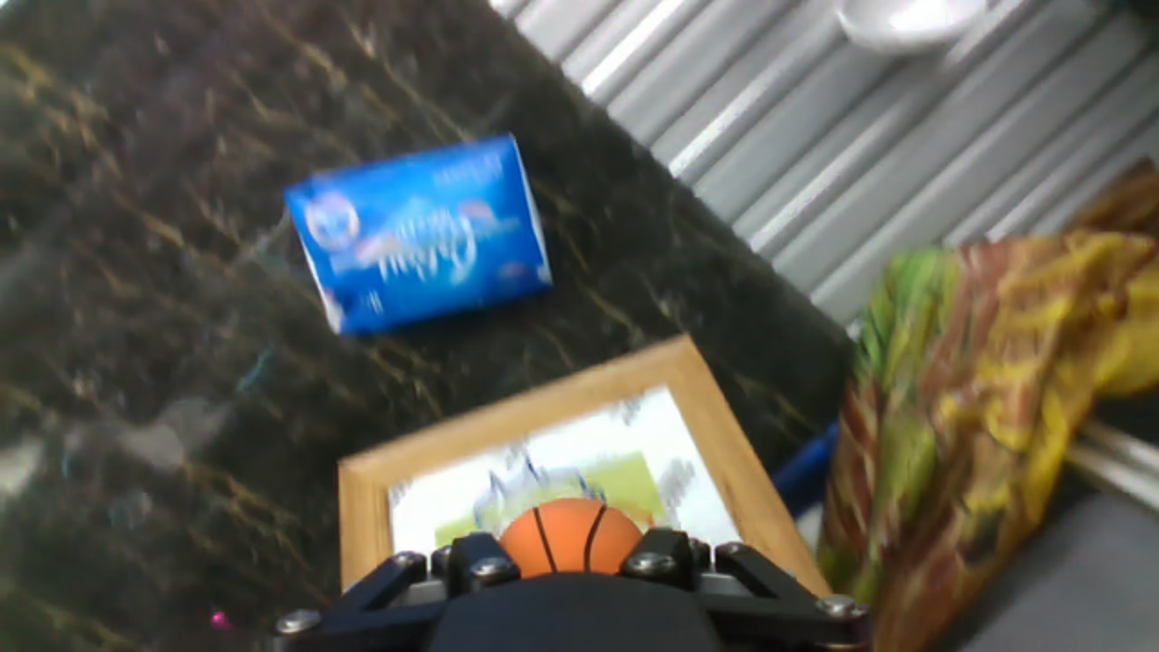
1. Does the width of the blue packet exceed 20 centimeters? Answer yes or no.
no
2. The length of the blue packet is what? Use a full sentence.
Measured along its longest side, the blue packet is about 13.6 centimeters.
